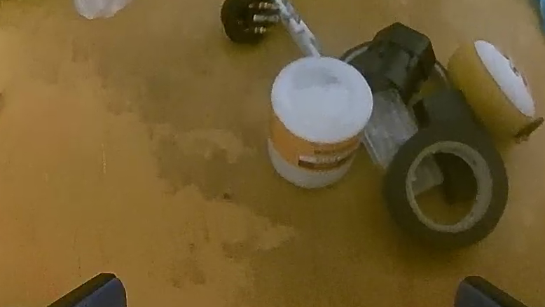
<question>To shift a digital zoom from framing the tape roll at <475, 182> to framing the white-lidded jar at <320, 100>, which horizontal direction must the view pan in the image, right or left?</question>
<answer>Left</answer>
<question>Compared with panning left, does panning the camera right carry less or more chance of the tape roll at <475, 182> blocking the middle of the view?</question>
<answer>More</answer>
